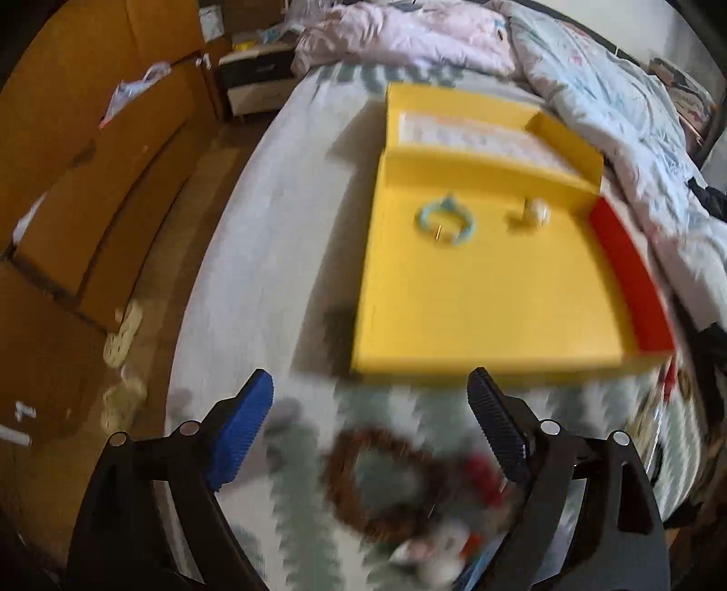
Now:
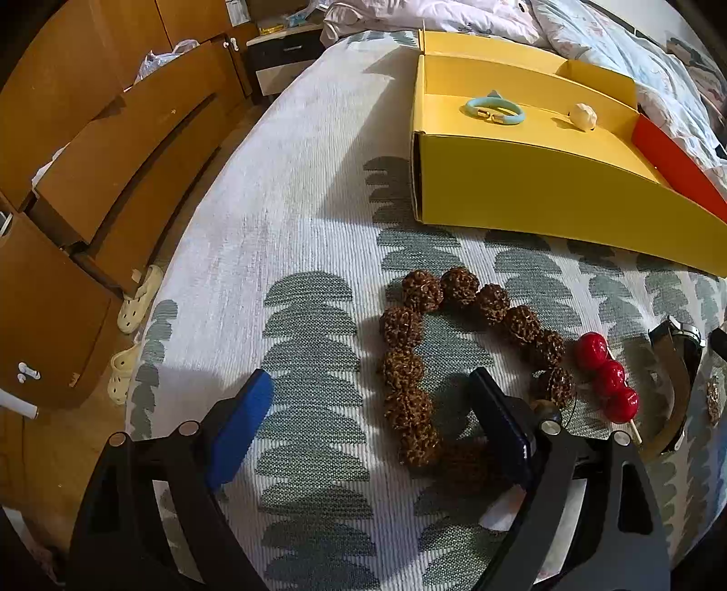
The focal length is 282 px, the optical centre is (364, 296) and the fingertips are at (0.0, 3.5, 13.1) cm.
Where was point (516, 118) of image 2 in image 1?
[466, 234]
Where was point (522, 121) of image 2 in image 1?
[471, 236]
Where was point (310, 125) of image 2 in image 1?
[276, 237]
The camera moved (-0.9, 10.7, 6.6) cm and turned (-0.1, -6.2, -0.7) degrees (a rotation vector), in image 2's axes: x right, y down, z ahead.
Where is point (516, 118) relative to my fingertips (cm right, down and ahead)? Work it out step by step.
In image 1: (466, 234)
Lens distortion: too large to triangulate
Depth ≈ 20.1 cm
Right of the camera ≈ 14.5 cm
Down from the camera ≈ -17.1 cm
Offset = (right, down, depth) - fingertips = (14.5, -17.1, 20.1) - (0.0, 3.5, 13.1) = (14.5, -20.6, 7.0) cm
Between the fingers? no
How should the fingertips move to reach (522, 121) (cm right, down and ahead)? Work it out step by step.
In image 1: (471, 236)
Lens distortion: too large to triangulate
Depth ≈ 20.5 cm
Right of the camera ≈ 15.5 cm
Down from the camera ≈ -17.3 cm
Offset = (right, down, depth) - fingertips = (15.5, -17.3, 20.5) - (0.0, 3.5, 13.1) = (15.5, -20.8, 7.4) cm
Between the fingers? no
